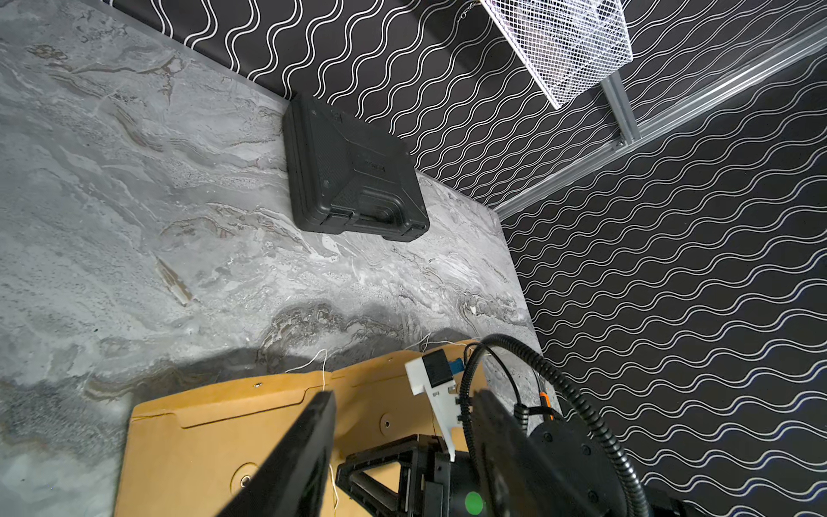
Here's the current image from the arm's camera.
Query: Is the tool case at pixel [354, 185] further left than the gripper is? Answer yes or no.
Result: Yes
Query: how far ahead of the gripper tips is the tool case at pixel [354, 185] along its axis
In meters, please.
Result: 0.339 meters
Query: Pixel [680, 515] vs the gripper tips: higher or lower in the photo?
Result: Lower
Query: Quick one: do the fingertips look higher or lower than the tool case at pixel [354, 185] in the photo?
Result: Lower
